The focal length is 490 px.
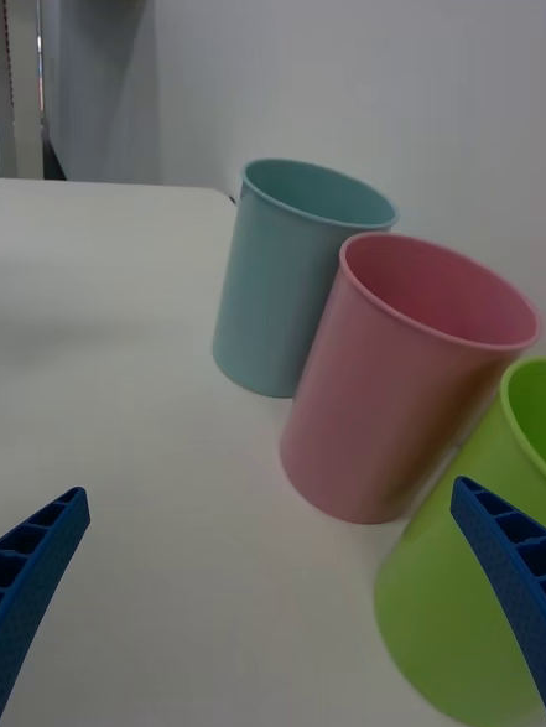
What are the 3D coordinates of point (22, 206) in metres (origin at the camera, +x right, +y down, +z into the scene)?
(-0.398, -0.251, 0.762)

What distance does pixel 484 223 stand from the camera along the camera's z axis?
0.530 m

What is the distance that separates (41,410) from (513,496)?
40.7cm

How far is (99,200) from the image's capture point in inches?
33.36

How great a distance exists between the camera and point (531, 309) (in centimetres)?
38.3

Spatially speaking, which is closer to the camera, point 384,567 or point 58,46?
point 384,567

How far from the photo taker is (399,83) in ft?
1.979

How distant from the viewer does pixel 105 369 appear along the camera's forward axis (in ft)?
1.732

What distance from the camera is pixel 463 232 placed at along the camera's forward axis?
55.5cm

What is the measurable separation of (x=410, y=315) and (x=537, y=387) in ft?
0.535

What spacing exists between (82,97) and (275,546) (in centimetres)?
230.6

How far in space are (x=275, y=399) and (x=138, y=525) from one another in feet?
0.717

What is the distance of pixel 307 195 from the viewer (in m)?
0.563

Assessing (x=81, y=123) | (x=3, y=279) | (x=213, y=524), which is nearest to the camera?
(x=213, y=524)

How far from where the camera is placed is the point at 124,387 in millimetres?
515

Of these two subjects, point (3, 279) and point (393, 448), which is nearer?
point (393, 448)

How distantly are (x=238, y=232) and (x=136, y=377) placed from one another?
0.191m

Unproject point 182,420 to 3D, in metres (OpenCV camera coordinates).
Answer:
(-0.093, 0.058, 0.500)

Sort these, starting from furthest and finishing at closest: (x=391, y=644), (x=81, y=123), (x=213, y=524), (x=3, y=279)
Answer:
1. (x=81, y=123)
2. (x=3, y=279)
3. (x=213, y=524)
4. (x=391, y=644)

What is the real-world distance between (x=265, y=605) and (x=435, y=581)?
13.2 centimetres

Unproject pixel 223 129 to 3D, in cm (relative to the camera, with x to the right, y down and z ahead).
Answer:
(-10.4, -49.3, 101.5)

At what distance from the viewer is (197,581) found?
376mm

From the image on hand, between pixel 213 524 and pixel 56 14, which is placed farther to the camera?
pixel 56 14
